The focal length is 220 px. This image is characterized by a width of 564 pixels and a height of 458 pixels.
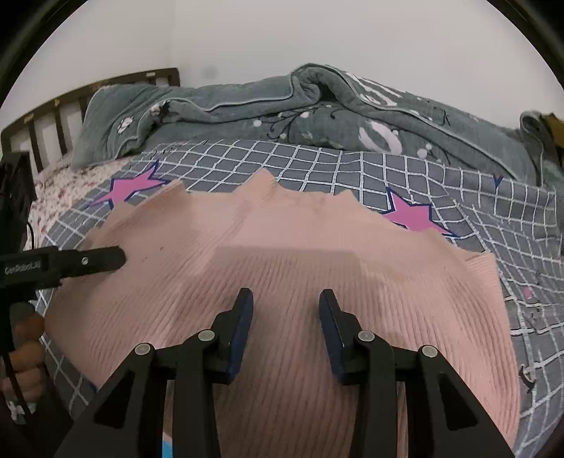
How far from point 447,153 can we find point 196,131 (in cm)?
57.4

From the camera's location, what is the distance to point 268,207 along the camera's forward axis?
22.9cm

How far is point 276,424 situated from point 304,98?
513mm

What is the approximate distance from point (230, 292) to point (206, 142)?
40.9 centimetres

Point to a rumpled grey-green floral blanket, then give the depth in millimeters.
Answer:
(317, 105), 414 millimeters

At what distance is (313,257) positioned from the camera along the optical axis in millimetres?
160

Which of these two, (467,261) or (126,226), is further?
(126,226)

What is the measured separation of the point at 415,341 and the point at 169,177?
0.405m

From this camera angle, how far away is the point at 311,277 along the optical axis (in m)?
0.141

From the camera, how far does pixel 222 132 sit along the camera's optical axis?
44.9cm

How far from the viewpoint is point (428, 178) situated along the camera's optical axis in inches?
12.51

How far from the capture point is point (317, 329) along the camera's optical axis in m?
0.107

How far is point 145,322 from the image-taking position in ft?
0.318

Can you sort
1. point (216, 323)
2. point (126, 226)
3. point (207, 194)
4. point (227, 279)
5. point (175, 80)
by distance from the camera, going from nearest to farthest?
point (216, 323), point (227, 279), point (126, 226), point (207, 194), point (175, 80)

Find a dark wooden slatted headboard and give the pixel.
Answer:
(71,99)

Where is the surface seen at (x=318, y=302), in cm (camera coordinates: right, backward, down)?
(1.9, -12.3, 3.6)

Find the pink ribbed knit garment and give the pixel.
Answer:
(282, 264)

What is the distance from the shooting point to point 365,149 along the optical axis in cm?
38.5

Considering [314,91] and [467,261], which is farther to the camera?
[314,91]

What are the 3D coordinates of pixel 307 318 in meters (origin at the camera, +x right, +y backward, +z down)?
(0.012, -0.113, 0.043)
